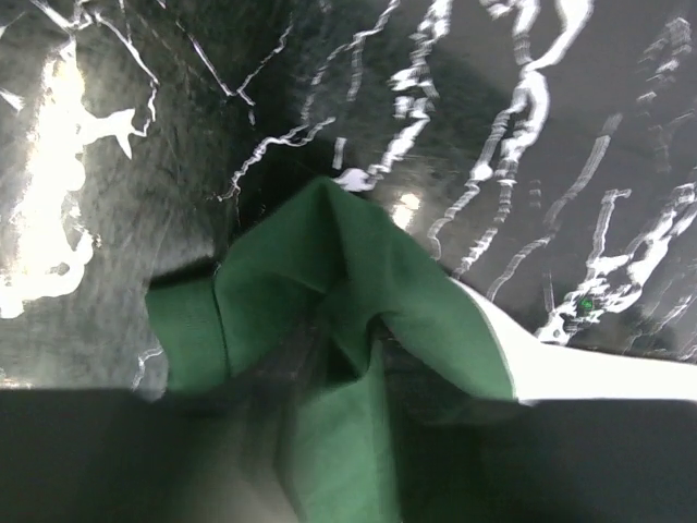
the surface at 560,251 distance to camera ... 21.5 centimetres
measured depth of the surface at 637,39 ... 16.8 centimetres
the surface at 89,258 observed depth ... 14.5 centimetres
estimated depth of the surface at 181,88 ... 12.8 centimetres
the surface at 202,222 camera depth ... 15.1 centimetres
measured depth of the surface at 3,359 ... 15.3 centimetres
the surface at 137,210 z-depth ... 14.2 centimetres
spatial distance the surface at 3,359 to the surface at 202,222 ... 8.9 centimetres
